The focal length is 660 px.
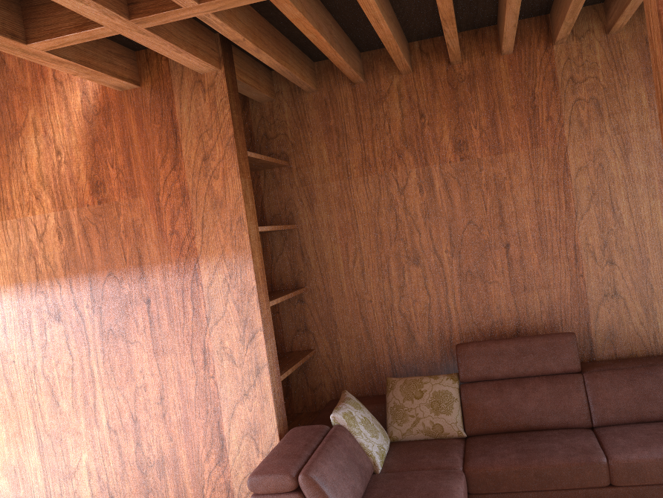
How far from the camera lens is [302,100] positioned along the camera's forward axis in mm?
3915

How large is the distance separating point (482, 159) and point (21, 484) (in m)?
3.04

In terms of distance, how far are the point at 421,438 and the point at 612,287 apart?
1.33 m

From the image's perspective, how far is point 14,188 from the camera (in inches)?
135

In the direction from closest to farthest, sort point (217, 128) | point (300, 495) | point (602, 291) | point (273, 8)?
point (300, 495), point (273, 8), point (217, 128), point (602, 291)

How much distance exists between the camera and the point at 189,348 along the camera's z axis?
3245 millimetres

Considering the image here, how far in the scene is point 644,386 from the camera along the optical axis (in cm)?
325

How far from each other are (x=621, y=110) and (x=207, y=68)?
2.18 meters

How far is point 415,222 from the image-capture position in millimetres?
3798

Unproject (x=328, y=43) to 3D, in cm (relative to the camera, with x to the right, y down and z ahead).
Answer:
(-1, -92, 295)

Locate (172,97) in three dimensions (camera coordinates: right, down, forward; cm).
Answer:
(-77, -73, 320)

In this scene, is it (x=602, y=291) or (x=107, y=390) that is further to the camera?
(x=602, y=291)

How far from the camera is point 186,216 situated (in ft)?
10.5

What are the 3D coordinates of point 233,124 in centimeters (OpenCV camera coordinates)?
(-46, -59, 314)

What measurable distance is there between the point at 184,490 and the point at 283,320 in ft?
3.74

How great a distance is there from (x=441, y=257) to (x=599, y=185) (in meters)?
0.94

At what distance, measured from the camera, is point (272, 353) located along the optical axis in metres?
3.23

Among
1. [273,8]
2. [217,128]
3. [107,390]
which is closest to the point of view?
[273,8]

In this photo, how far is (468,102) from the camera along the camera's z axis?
12.1ft

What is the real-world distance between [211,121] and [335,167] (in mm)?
953

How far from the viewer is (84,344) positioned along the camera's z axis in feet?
11.1

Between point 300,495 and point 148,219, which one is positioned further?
point 148,219
